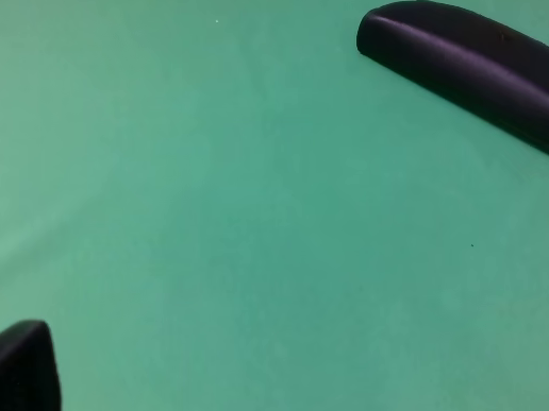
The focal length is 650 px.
Range to the point at (27,304), in cm? Just the number. -> 38.0
how far away is the point at (343,211) from the point at (399,106)
[cm] Just the number. -> 9.5
In this picture, how far from the camera is the point at (399,106), in cm? Just the number. -> 44.6
Next, the distance between the point at (376,330) and the point at (27,304). [cm] Just the number. -> 20.0
the depth at the point at (343,211), in cm? Just the number. -> 40.3
Is the point at (376,330) out past 20 cm from the camera? (Y/N) -> Y
Find the depth of the point at (33,110). [cm] Just the number. -> 45.8
How far away does the point at (192,244) sit from the point where this was shot, in cm? Just the number. -> 39.5
